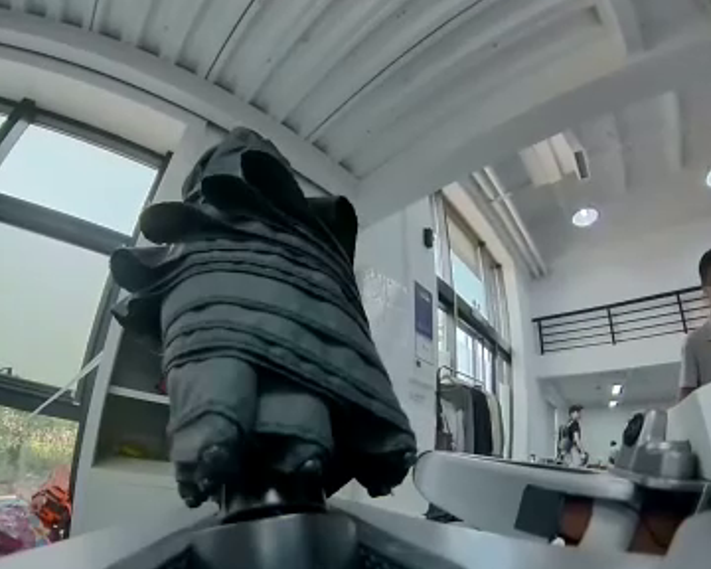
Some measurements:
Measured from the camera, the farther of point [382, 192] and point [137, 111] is point [382, 192].
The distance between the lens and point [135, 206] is 141 cm.
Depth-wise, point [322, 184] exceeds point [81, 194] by 82 cm.
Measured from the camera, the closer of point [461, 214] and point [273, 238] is point [273, 238].
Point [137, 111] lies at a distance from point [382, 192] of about 156 cm.
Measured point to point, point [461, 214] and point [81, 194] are 515 cm apart.
